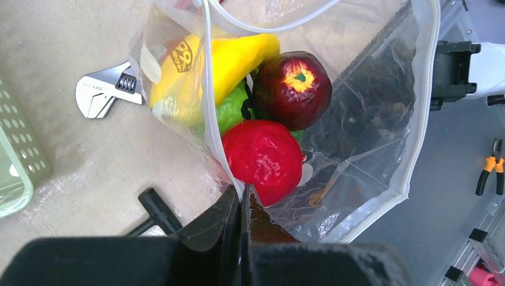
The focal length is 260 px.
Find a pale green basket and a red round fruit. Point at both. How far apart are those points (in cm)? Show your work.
Pale green basket: pixel (25, 167), depth ≈ 21.9 cm
Red round fruit: pixel (262, 148), depth ≈ 18.8 cm
Gap across the image ≈ 20.4 cm
Depth gap = 21.9 − 18.8 = 3.1 cm
Total distance = √(gap across the image² + depth gap²) = √(20.4² + 3.1²) = 20.6 cm
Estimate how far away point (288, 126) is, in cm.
22.4
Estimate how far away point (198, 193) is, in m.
0.356
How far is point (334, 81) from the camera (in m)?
0.419
